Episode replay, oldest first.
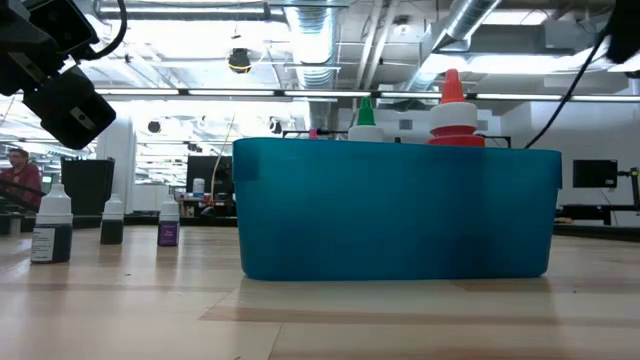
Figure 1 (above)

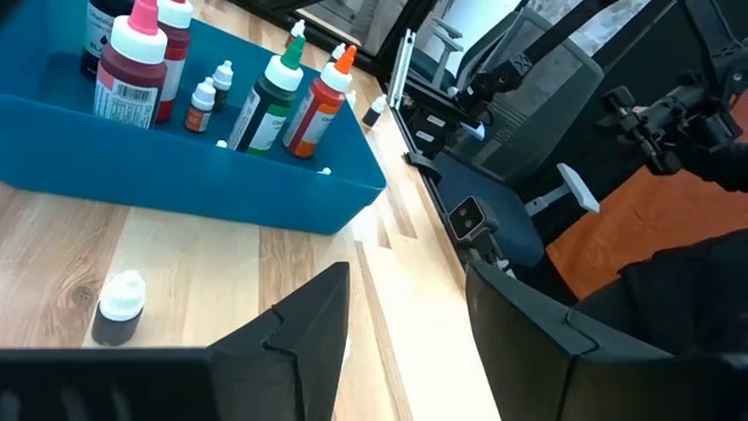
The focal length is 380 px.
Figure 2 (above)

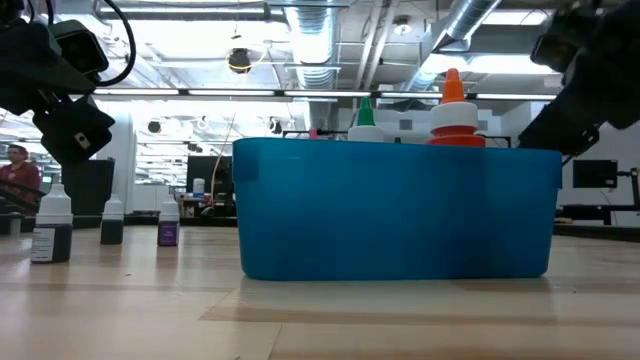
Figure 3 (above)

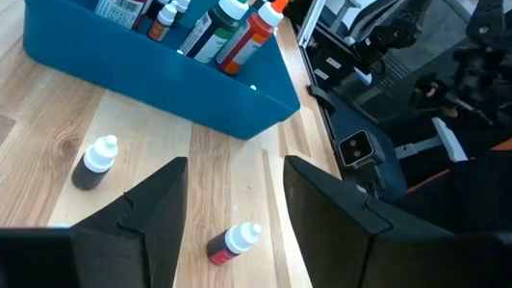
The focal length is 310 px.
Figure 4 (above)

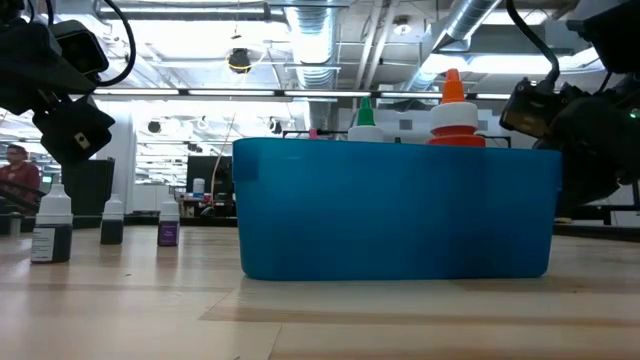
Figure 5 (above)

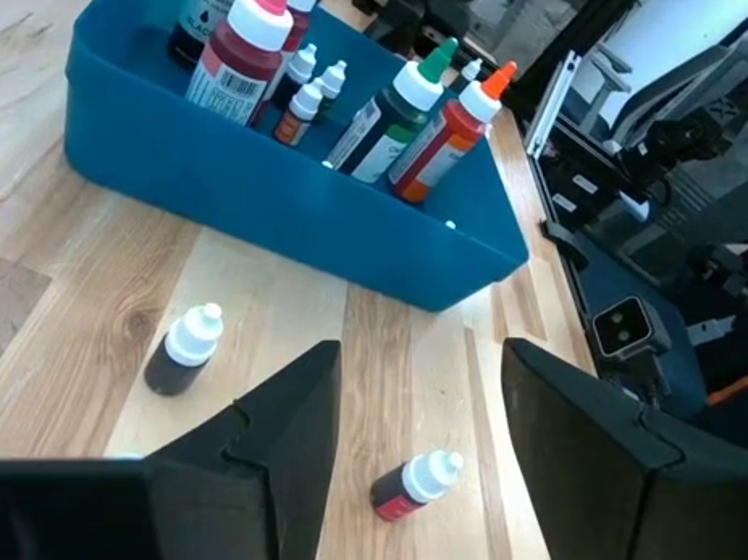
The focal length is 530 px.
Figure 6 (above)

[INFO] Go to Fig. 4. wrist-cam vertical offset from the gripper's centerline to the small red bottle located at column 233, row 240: 10 centimetres down
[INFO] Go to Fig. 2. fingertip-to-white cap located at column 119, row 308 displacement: 13 centimetres to the left, 5 centimetres down, 5 centimetres forward
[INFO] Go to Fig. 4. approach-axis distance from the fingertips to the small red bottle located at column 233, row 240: 8 centimetres
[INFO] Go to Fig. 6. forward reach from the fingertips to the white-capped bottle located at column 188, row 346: 7 centimetres
